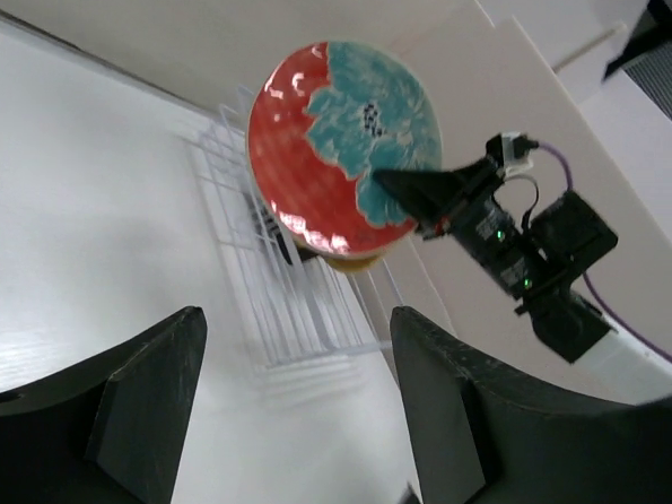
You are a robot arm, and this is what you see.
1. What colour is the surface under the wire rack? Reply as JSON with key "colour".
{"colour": "white"}
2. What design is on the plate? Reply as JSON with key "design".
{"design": "large teal flower"}
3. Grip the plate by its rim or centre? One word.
Rim
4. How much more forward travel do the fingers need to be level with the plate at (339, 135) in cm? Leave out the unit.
30.5
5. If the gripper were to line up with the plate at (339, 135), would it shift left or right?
right
